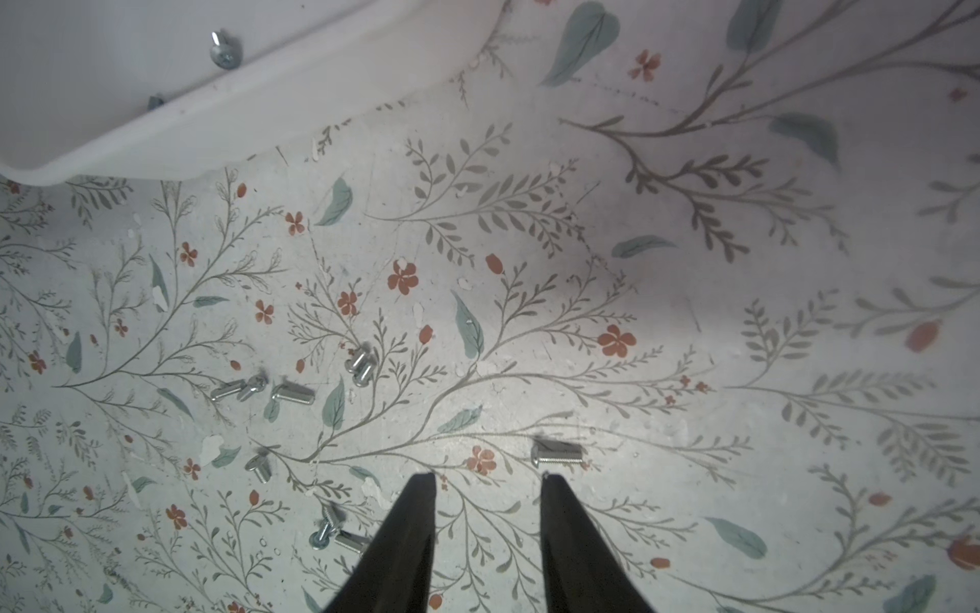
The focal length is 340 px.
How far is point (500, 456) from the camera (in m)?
0.175
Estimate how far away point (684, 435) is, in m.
0.150
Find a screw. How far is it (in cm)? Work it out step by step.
Location: (546, 454)
Opposite edges: (531, 454), (582, 454)
Span in the image = 582 − 531 = 51 px
True span ≈ 2.4 cm
Distance from the camera = focal length × true span / span in the image = 340 × 2.4 / 51 = 16.0 cm
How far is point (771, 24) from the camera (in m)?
0.121
